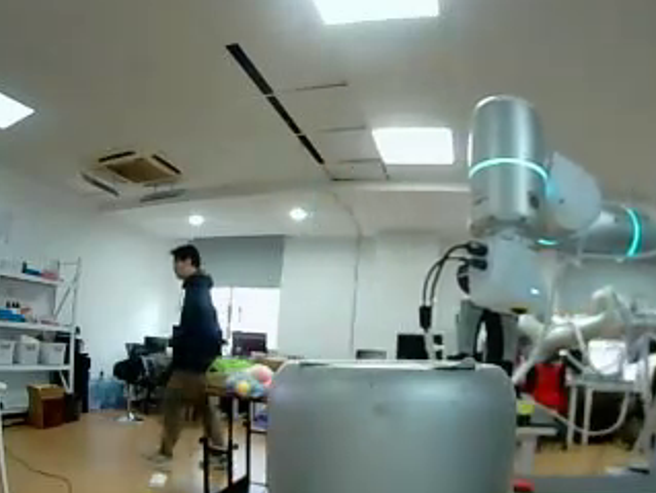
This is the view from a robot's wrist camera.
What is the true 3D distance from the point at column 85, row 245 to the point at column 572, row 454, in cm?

~576cm

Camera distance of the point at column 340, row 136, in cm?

Roughly 344cm.

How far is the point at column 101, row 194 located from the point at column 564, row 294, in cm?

I'd say 543cm.

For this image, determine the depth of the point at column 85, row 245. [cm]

Close to 470cm.

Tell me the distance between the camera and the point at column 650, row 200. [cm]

Depth: 349cm.

